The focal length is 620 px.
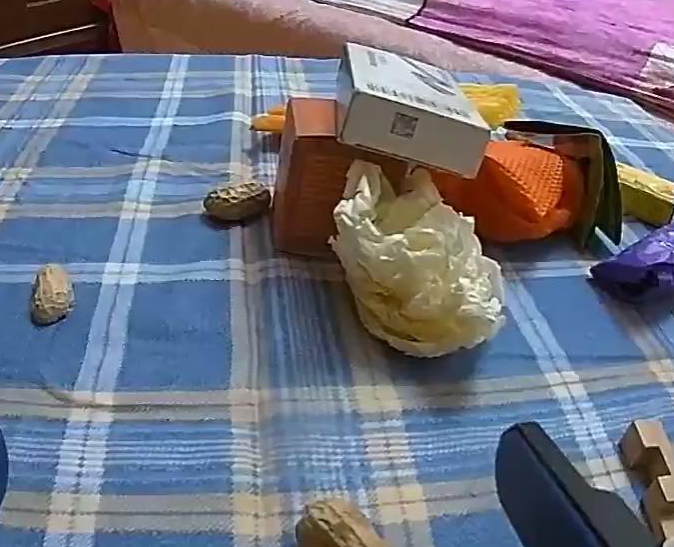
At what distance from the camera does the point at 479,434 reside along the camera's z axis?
0.584ft

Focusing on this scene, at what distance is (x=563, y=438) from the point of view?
17.9cm

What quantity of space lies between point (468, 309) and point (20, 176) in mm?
225

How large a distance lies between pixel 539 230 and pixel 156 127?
0.216 m

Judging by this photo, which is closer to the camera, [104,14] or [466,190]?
[466,190]

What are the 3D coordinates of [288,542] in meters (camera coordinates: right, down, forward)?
(-0.010, 0.067, 0.142)

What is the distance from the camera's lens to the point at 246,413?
6.88 inches

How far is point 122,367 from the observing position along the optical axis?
0.600 feet

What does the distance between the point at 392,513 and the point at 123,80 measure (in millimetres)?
354

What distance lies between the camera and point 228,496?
0.151 m

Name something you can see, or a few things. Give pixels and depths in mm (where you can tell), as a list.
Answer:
- brown box [313, 181]: 226 mm
- orange net [514, 191]
- purple wrapper [659, 258]: 229 mm
- white box [411, 111]: 196 mm
- crumpled white paper [416, 278]: 189 mm
- blue checked cloth [103, 311]: 203 mm

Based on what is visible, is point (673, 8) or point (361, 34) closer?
point (361, 34)

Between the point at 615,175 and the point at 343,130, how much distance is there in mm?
139

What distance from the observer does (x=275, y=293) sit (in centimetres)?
22.1

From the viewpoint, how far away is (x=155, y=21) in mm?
1421

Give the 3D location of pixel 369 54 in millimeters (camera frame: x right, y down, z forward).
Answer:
(15, -92, 249)

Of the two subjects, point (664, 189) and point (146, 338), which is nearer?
point (146, 338)

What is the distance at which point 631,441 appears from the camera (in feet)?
0.567
